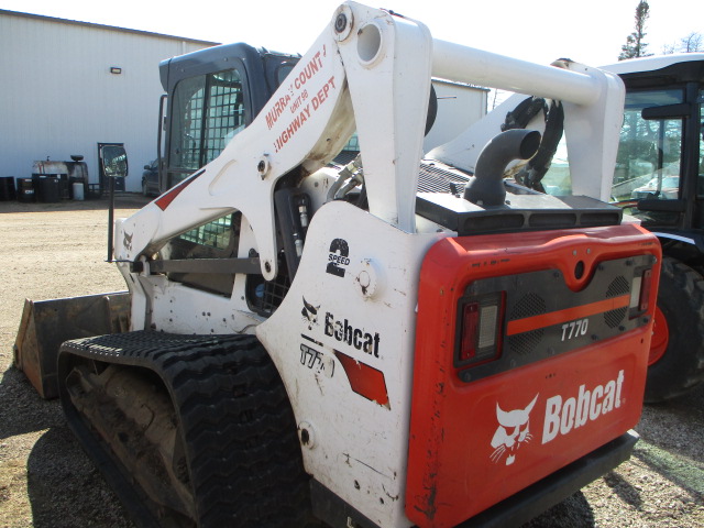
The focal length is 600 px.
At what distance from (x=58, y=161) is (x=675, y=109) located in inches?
835

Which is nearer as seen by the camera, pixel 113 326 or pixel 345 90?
pixel 345 90

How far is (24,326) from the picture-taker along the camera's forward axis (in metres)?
4.24

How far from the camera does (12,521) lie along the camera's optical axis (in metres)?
2.73

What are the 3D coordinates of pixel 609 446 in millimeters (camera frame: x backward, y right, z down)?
(-2492, 1079, 761)

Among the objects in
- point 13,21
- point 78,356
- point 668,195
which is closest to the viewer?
point 78,356

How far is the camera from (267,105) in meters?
2.39

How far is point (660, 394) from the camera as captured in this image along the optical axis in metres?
4.04

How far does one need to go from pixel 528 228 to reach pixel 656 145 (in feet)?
9.39

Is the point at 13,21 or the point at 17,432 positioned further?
the point at 13,21

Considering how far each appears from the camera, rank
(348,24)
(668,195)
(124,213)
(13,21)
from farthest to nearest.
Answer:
(13,21) → (124,213) → (668,195) → (348,24)

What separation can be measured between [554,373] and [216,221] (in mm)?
1773

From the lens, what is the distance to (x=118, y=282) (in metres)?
7.87

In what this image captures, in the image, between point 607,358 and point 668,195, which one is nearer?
point 607,358

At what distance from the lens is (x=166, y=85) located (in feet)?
11.6

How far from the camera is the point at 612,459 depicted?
2.41 meters

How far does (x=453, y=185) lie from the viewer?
259 cm

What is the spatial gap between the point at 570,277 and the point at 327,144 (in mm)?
1001

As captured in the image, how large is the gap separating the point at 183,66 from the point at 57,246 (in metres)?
8.55

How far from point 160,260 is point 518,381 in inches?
86.7

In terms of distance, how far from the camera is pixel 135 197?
21516 millimetres

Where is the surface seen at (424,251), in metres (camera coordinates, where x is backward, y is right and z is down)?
(-1.78, 0.22, -0.04)

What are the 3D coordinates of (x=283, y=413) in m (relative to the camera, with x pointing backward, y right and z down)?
(-2.26, -0.26, 0.56)
